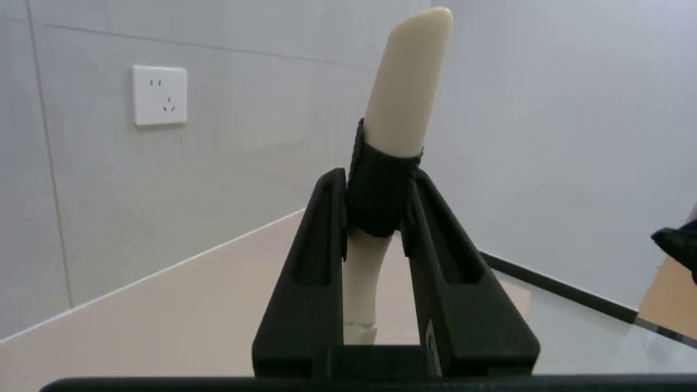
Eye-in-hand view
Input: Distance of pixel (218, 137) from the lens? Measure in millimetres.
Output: 690
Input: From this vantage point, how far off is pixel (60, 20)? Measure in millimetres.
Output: 419
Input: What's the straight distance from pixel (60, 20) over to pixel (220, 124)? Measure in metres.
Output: 0.291
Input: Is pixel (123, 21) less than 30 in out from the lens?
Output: Yes.
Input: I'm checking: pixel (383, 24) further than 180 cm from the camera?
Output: No.
